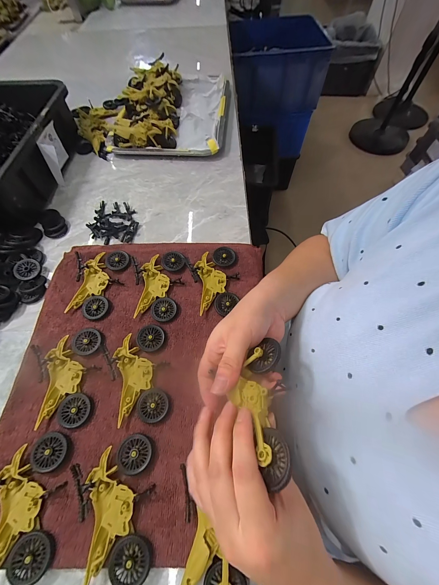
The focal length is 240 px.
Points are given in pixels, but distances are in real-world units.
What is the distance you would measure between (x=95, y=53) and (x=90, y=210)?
3.606 feet

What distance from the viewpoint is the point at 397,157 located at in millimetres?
1716

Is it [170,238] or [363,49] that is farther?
[363,49]

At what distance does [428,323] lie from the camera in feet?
0.565

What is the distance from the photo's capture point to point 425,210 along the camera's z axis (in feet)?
0.655

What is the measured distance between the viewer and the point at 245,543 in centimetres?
14.4

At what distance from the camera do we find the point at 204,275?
0.370 metres

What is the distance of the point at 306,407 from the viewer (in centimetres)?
24.3

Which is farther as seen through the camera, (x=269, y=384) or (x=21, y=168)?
(x=21, y=168)

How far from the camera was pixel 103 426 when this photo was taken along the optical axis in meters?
0.278

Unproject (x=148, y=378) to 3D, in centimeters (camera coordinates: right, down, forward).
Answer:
(-9.0, 10.8, 29.7)

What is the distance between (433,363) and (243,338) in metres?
0.139

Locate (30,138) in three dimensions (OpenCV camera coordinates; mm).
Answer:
(-334, -271, 415)

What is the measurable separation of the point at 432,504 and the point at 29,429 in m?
0.383

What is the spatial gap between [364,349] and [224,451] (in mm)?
145

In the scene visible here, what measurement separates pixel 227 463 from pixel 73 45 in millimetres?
1635

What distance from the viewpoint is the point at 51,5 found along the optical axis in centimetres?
113.4

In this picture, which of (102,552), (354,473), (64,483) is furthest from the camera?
(64,483)

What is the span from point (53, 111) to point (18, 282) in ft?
1.210

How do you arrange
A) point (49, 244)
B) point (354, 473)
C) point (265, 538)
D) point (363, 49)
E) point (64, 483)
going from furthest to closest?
point (363, 49) → point (49, 244) → point (64, 483) → point (354, 473) → point (265, 538)

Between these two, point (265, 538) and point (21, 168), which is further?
point (21, 168)

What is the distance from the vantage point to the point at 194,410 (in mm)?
284

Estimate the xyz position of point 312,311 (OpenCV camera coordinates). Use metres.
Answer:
(0.111, 0.023, 0.282)
